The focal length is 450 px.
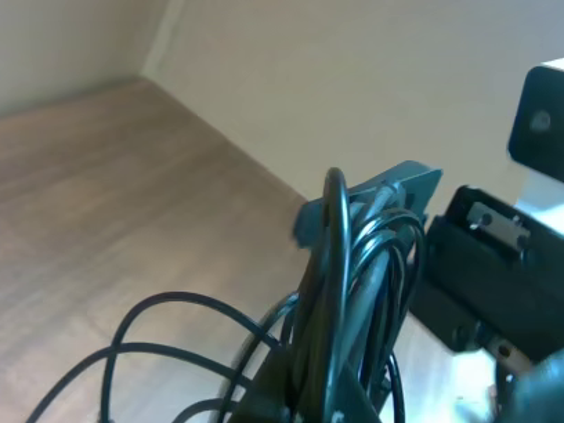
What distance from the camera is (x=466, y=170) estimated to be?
74.7 cm

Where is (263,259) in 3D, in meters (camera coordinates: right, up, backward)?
(-0.028, -0.075, -0.712)

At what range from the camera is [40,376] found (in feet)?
1.452

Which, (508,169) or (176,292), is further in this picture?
(508,169)

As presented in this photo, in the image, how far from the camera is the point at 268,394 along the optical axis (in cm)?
7.1

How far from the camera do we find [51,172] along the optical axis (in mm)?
624

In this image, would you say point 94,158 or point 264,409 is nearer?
point 264,409

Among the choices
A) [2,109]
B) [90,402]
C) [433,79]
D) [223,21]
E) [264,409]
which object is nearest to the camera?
[264,409]

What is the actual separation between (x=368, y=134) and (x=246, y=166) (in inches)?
9.46

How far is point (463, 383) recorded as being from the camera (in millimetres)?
739

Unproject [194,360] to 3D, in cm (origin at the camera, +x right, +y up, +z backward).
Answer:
(-10.1, -17.3, -52.7)

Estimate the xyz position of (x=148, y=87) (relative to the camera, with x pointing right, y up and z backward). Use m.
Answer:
(-0.257, 0.240, -0.886)

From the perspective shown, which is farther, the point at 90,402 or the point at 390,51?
the point at 390,51

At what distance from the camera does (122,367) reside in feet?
1.598

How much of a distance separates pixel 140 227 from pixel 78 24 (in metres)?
0.314

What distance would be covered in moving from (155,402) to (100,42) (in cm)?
56.3

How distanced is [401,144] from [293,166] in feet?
0.695

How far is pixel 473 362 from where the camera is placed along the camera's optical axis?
79.2cm

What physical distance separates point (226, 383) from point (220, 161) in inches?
16.92

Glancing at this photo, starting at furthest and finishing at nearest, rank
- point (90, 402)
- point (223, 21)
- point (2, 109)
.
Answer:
point (223, 21) → point (2, 109) → point (90, 402)

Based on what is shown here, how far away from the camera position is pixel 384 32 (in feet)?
2.329

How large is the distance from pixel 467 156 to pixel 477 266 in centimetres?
59.8

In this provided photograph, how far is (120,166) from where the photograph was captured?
27.51 inches
